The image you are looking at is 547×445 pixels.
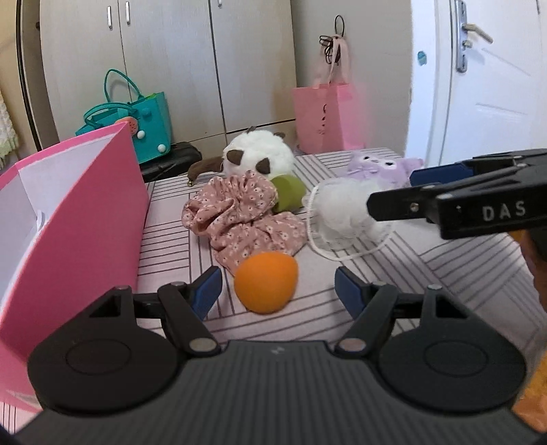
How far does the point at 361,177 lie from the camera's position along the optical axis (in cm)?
27.1

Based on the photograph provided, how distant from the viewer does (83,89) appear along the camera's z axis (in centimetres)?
67.6

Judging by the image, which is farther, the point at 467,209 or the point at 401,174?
the point at 401,174

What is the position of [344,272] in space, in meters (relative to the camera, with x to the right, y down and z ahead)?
(0.036, 0.033, 0.131)

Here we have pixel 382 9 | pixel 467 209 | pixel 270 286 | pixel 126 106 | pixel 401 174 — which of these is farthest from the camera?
pixel 126 106

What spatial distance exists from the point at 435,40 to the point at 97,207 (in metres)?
0.721

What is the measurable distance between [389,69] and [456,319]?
26.28 inches

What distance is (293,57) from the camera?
0.976m

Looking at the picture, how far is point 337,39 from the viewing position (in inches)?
25.81

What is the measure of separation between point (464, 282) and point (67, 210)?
0.292 meters

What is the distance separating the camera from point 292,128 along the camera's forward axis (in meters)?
1.151

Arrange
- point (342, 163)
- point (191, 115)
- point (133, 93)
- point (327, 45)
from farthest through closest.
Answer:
point (191, 115) > point (133, 93) > point (327, 45) > point (342, 163)

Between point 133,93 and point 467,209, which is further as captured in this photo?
point 133,93

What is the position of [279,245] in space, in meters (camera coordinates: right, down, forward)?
(0.003, 0.028, 0.208)

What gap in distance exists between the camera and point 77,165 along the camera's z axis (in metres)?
0.254

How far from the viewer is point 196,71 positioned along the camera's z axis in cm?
85.0

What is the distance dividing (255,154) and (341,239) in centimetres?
12.7

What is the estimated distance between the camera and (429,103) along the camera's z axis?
0.521m

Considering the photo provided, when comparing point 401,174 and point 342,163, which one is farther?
point 342,163

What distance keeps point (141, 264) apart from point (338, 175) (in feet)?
0.891

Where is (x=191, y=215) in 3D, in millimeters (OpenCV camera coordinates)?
(-73, 3, 211)

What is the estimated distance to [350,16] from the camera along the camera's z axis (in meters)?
0.592

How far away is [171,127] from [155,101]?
21.8cm
